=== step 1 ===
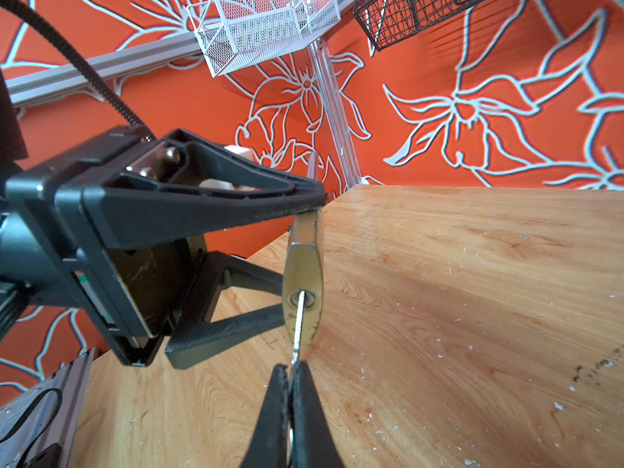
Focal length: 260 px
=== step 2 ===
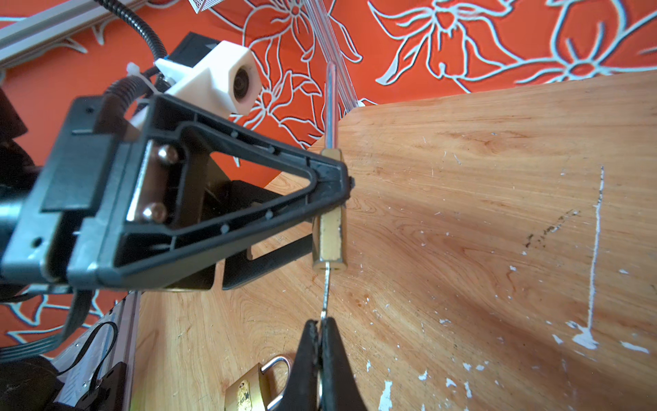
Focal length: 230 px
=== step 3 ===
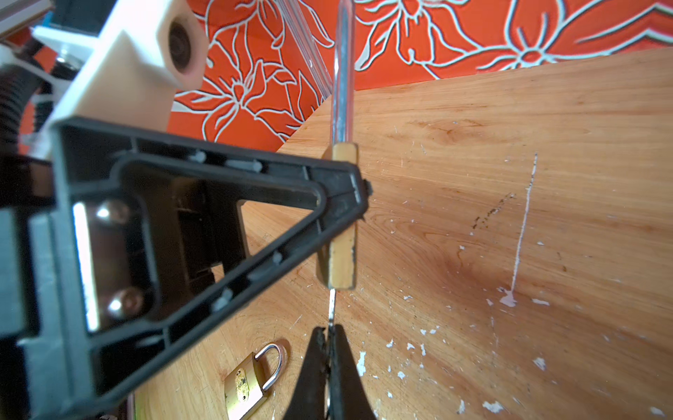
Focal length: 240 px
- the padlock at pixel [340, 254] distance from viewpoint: 7.7 cm
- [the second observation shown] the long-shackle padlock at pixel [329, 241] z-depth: 8.8 cm
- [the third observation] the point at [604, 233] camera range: 19.8 cm
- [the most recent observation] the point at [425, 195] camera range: 31.3 cm
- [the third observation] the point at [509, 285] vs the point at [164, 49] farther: the point at [509, 285]
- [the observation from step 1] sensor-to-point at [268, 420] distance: 6.8 cm
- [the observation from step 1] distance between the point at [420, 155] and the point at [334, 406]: 52.7 cm
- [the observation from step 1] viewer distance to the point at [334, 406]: 25.6 cm
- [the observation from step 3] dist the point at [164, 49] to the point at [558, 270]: 30.2 cm
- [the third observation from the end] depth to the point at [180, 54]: 48.6 cm
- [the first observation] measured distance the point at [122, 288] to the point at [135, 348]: 5.5 cm
